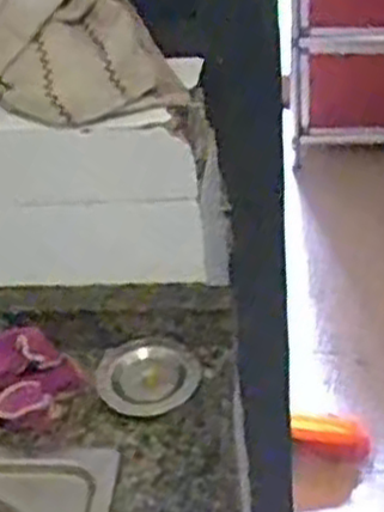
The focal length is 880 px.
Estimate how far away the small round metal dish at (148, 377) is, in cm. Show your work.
Endpoints: (94, 377), (201, 377)
True size ~ 9.0 cm
Size in the image = 201 - 94 = 107 px
Distance from the camera = focal length * true size / size in the image = 880 * 9.0 / 107 = 74.0 cm
